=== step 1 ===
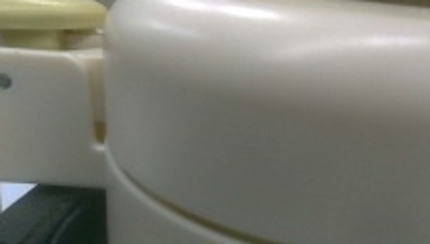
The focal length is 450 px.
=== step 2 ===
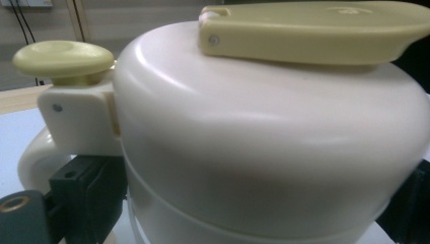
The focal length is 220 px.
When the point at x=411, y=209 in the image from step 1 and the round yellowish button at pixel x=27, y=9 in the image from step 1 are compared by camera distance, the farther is the round yellowish button at pixel x=27, y=9 in the image from step 1.
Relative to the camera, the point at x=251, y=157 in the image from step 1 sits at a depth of 46 millimetres.
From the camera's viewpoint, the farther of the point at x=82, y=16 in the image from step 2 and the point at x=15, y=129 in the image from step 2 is the point at x=82, y=16 in the image from step 2.
